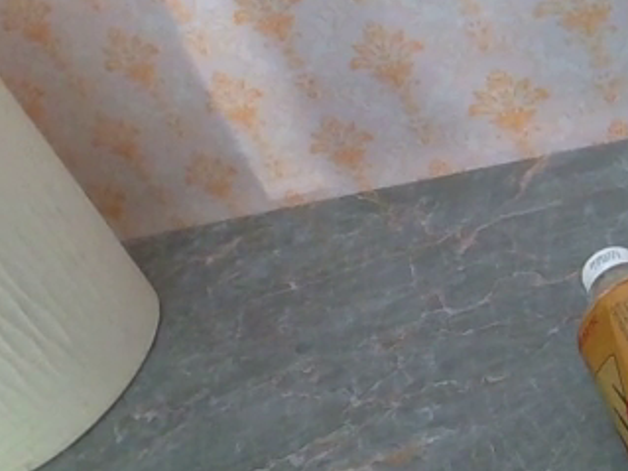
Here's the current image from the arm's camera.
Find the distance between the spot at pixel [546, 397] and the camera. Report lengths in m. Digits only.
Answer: 0.387
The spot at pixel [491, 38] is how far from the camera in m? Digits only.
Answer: 0.522
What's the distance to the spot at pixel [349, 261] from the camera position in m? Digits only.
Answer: 0.565
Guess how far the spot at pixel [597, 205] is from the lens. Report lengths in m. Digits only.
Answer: 0.477
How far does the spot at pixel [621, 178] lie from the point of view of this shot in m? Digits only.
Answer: 0.485
